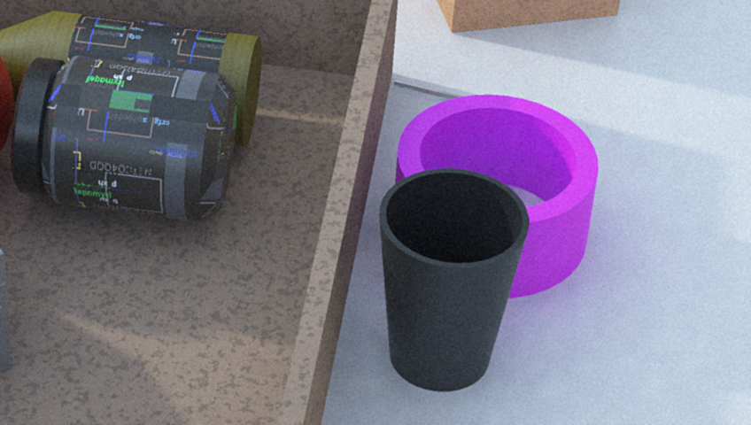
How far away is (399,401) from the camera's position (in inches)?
40.81

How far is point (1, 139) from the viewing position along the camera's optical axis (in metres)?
1.101

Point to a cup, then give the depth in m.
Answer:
(445, 297), 0.993 m

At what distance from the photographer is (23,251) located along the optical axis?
1.093 meters

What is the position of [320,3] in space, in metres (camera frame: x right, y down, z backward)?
(-0.029, -0.109, -1.184)

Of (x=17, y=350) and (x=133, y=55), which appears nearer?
(x=17, y=350)

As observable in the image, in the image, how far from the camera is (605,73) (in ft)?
4.038

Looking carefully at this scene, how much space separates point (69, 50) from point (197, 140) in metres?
0.108

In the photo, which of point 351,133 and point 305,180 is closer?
point 351,133

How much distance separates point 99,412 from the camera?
1.017 m

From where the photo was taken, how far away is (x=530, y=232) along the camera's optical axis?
3.499 ft

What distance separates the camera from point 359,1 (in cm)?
118.0

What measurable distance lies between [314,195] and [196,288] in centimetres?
9.0

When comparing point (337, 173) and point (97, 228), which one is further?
point (97, 228)

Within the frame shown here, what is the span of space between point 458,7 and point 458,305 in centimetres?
28.5

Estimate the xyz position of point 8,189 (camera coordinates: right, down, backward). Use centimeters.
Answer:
(-18.2, -1.2, -112.7)

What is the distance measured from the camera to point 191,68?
112.5 cm

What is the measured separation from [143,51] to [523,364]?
0.813 ft
